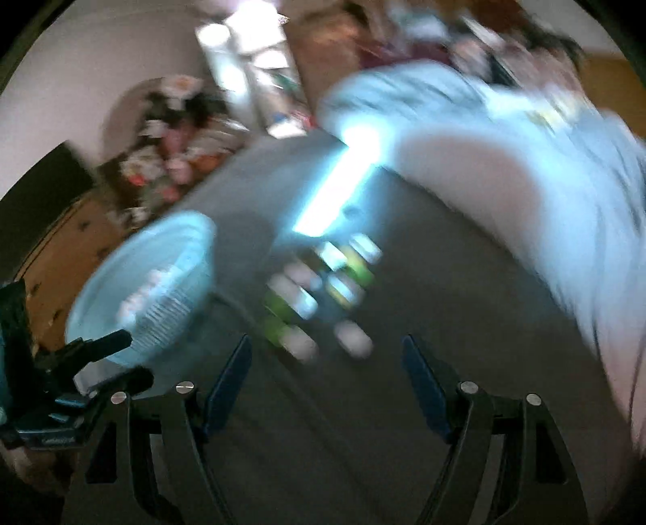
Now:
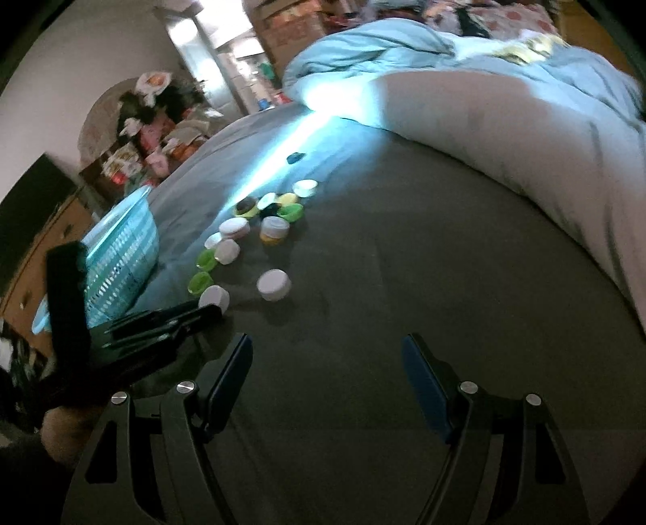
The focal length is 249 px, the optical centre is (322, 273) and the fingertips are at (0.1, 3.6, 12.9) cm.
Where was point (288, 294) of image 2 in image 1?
[370, 353]
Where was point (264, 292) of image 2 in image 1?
[350, 351]
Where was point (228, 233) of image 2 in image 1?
[294, 279]
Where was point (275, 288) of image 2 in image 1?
[361, 349]
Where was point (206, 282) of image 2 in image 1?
[282, 328]
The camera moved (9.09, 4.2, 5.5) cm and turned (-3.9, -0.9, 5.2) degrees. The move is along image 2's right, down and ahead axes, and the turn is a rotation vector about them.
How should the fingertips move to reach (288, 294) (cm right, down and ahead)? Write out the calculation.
Same point in image 1: (370, 353)
Lens distortion: small
Without the rotation = (370, 353) rotated by (3.9, 0.9, -5.2) degrees = (379, 330)
Disparity in x = 379 - 288 = 91 px
Pixels from centre = 379 - 322 = 57 px
Depth = (focal length * move right - pixels from centre * move ahead) / disparity = (249 * 9.09 - 57 * 5.5) / 91 = (2263.41 - 313.5) / 91 = 1949.91 / 91 = 21.4 cm
Right of the camera = (x - centre x) * depth / focal length = (288 - 322) * 21.4 / 249 = -2.9 cm
Down from the camera = (y - centre y) * depth / focal length = (294 - 273) * 21.4 / 249 = 1.8 cm
From the fingertips = (right, down, depth) - fingertips = (-2.9, 1.8, 21.4) - (0.1, 3.6, 12.9) = (-3.0, -1.8, 8.5) cm
Between the fingers? no
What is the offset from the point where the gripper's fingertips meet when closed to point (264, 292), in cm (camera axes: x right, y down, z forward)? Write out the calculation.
Same point in image 1: (350, 351)
Lens distortion: small
Without the rotation = (350, 351) rotated by (3.9, 0.9, -5.2) degrees = (360, 330)
Disparity in x = 360 - 264 = 96 px
Pixels from centre = 360 - 322 = 38 px
Depth = (focal length * move right - pixels from centre * move ahead) / disparity = (249 * 9.09 - 38 * 5.5) / 96 = (2263.41 - 209) / 96 = 2054.41 / 96 = 21.4 cm
Right of the camera = (x - centre x) * depth / focal length = (264 - 322) * 21.4 / 249 = -5.0 cm
Down from the camera = (y - centre y) * depth / focal length = (292 - 273) * 21.4 / 249 = 1.6 cm
From the fingertips = (right, down, depth) - fingertips = (-5.0, 1.6, 21.4) - (0.1, 3.6, 12.9) = (-5.1, -2.0, 8.5) cm
Between the fingers? no
